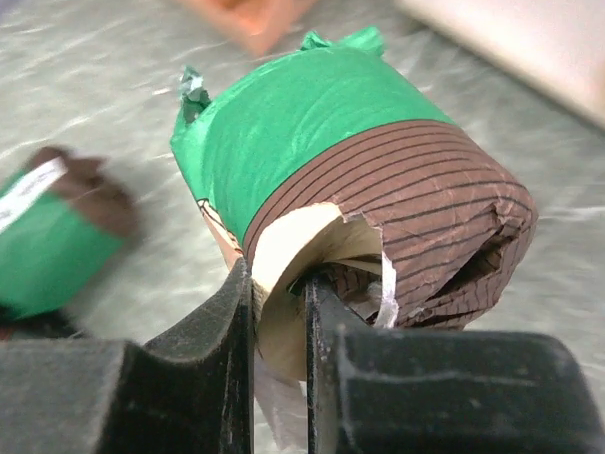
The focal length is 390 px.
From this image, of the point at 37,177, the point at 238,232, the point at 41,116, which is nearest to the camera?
the point at 238,232

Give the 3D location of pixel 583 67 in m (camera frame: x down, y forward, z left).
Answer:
(-0.167, 0.404, -0.294)

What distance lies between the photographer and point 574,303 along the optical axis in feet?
1.361

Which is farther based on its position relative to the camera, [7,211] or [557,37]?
[557,37]

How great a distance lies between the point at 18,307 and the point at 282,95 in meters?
0.335

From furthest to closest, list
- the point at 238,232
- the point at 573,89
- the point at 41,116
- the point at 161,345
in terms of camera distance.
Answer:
the point at 41,116 → the point at 573,89 → the point at 238,232 → the point at 161,345

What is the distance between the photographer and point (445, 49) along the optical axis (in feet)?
1.592

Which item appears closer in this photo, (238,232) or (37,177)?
(238,232)

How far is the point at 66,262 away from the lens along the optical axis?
13.97 inches

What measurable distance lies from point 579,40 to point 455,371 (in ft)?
1.698

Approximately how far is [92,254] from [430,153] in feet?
1.145

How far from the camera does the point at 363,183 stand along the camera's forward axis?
0.118 m

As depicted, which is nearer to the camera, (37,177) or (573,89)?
(37,177)

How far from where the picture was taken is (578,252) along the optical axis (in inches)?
16.79

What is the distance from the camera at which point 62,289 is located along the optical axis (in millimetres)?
372

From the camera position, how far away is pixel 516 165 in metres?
0.450

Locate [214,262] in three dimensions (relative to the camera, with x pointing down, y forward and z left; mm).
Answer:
(39, 432, 97)

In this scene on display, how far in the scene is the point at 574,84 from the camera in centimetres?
40.1

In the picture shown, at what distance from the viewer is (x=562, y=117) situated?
462mm

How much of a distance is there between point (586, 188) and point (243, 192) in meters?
0.459

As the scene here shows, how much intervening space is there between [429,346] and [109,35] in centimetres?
59.4

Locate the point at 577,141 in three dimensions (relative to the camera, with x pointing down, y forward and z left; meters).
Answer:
(-0.100, 0.455, -0.323)

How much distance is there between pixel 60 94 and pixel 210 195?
446mm
